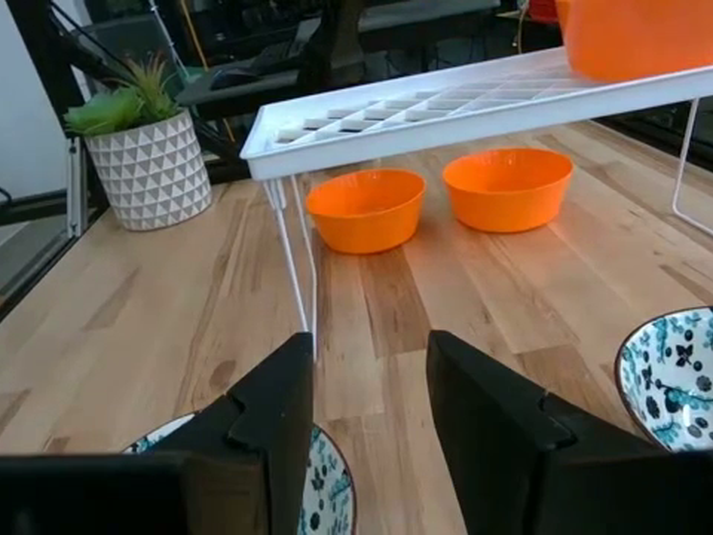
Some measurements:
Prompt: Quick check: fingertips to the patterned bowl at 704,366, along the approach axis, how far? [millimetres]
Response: ~106 mm

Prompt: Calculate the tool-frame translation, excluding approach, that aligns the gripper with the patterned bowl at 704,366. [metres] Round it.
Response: right by 0.17 m, then down by 0.07 m

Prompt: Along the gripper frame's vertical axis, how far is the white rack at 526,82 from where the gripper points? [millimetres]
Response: up by 60 mm

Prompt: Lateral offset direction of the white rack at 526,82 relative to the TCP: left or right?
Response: right

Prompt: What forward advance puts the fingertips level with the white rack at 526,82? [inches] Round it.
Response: ~10 in

